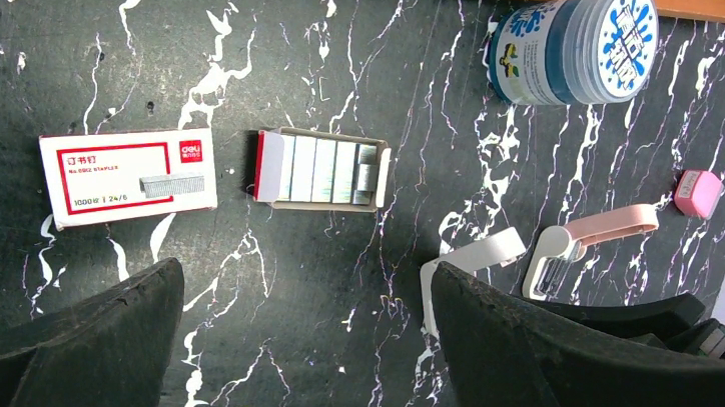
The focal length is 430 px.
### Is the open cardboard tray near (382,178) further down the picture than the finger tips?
no

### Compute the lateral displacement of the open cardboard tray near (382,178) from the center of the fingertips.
right: 4.2 cm

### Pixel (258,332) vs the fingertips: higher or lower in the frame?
lower

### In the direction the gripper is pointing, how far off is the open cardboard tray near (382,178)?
about 9.4 cm

